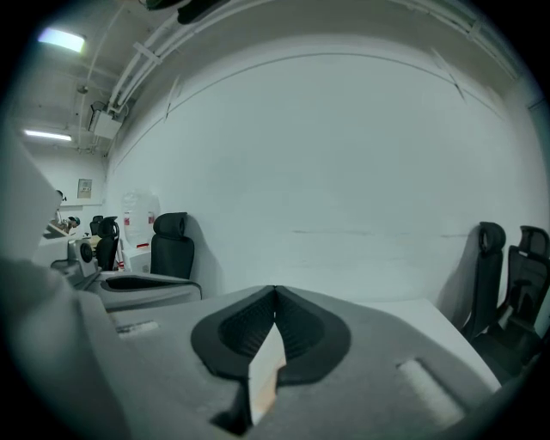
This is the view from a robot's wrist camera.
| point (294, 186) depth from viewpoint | 55.0 cm |
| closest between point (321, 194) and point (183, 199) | point (321, 194) |
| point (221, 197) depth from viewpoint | 66.1 cm |
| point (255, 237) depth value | 61.2 cm |
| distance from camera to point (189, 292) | 10.5 cm |
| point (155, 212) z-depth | 87.8 cm |
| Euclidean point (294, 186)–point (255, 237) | 29.8 cm |
